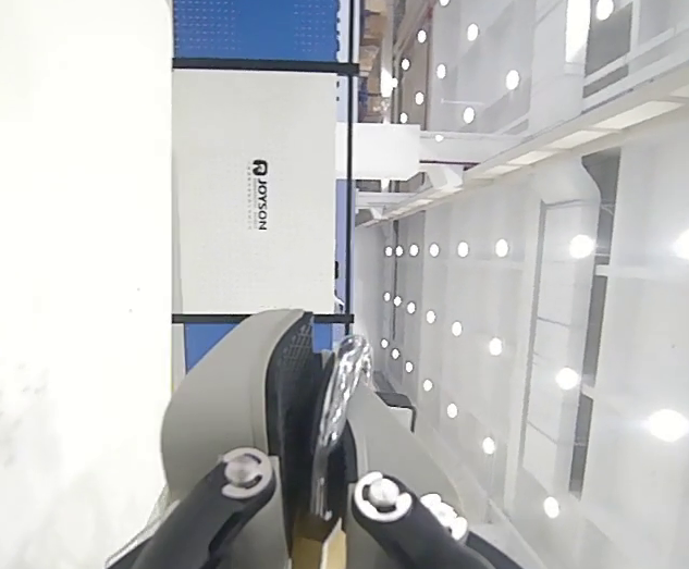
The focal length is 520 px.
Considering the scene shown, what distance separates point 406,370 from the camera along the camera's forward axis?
11728 millimetres

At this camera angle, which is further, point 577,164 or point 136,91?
point 577,164

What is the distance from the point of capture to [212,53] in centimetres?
289.4

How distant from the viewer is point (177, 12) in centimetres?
286.6

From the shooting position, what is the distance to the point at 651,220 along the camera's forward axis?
6.732 metres

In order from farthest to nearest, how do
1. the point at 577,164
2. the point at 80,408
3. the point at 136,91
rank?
the point at 577,164 → the point at 136,91 → the point at 80,408

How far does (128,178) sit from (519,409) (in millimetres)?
9286

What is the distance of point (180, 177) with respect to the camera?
2.965 meters

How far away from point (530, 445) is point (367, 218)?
6.046 meters

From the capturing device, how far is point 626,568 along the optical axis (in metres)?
6.624

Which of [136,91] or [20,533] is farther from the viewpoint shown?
[136,91]

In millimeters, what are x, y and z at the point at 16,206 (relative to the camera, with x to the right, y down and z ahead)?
(-175, -42, 277)

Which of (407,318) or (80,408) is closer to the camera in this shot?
(80,408)

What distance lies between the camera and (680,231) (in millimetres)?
6289

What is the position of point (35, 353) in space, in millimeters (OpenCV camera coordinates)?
(-182, 39, 295)

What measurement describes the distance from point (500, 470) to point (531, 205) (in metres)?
4.775

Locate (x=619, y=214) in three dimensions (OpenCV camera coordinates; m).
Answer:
(3.714, -0.929, 7.291)

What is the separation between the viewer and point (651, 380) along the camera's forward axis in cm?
652.5

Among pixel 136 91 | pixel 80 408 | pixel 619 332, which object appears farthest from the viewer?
pixel 619 332

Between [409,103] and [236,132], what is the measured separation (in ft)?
33.696

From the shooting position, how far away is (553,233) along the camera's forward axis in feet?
28.016

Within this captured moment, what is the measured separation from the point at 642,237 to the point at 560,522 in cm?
456.5

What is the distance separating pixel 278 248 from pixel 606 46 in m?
6.314
